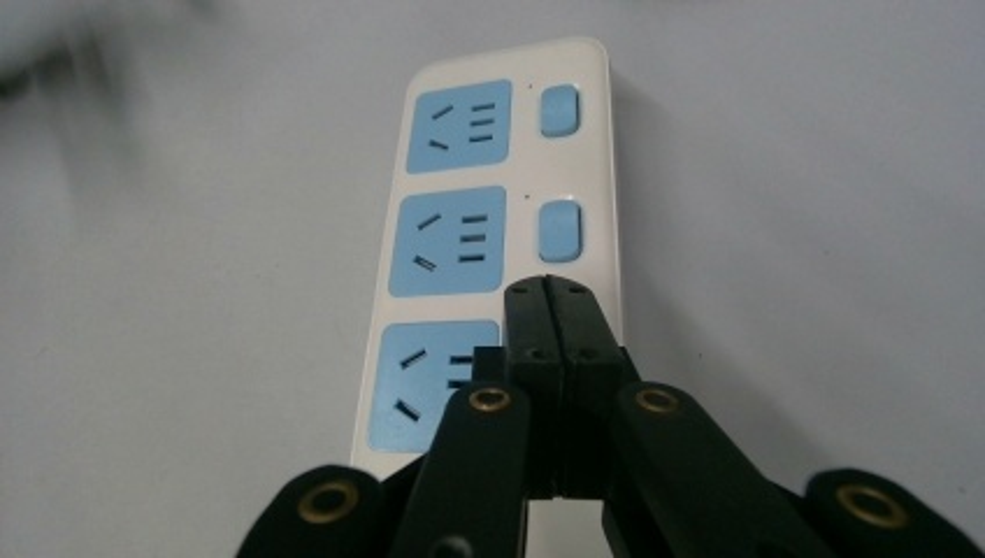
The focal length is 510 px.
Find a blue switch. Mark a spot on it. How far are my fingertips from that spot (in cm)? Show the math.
Where the fingertips would meet: pixel (531, 308), depth ~ 11.2 cm
Blue switch: pixel (558, 219), depth ~ 13.9 cm
Forward = object depth - fingertip depth = 13.9 - 11.2 = 2.7 cm
Right of the fingertips ~ 1.0 cm
Down from the fingertips ~ -2.3 cm
Straight-line distance = sqrt(forward**2 + right**2 + down**2) = sqrt(2.7**2 + 1.0**2 + (-2.3)**2) = 3.7 cm
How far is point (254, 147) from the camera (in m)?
0.236
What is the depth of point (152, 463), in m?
0.182
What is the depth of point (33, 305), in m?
0.236
